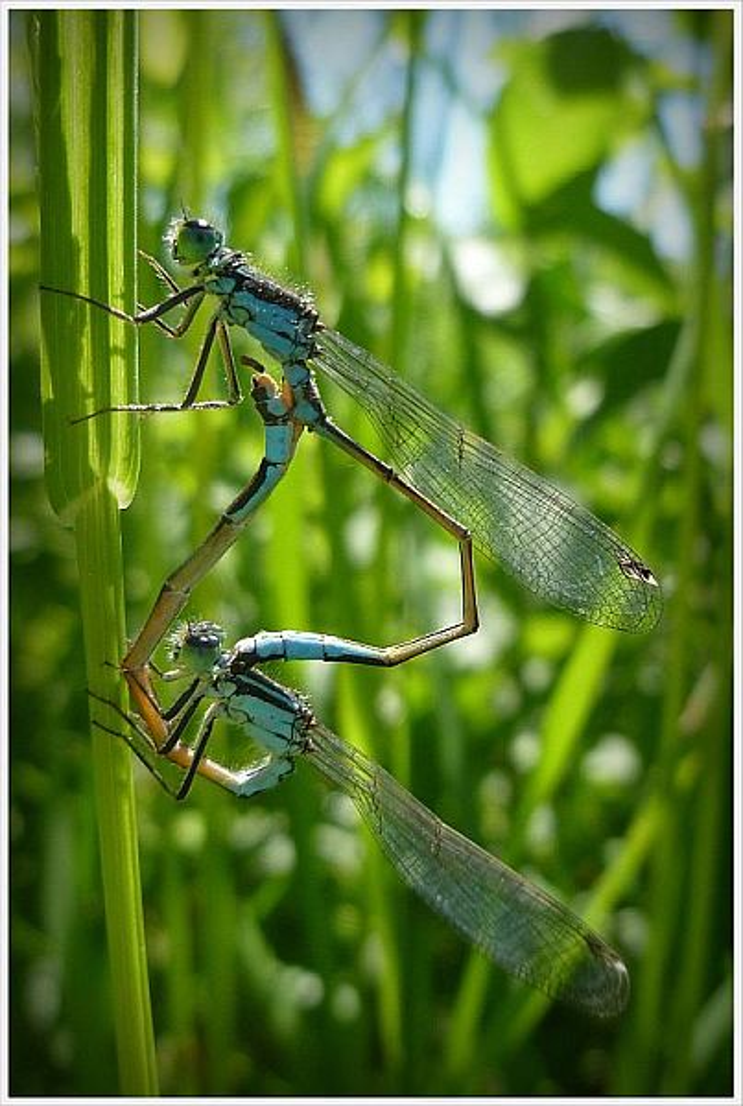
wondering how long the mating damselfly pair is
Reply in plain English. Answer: I'd say 4.0 centimeters.
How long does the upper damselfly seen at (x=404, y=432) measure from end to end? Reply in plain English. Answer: Around 3.0 centimeters, longest side.
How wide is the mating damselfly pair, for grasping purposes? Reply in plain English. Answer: It's about 2.2 centimeters across.
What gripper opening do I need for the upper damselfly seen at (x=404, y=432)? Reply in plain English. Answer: Roughly 1.7 centimeters.
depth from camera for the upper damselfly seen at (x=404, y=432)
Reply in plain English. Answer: Somewhere near 8.0 centimeters.
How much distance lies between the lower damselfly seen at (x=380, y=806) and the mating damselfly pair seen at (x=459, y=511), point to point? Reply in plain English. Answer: I get 1.4 centimeters.
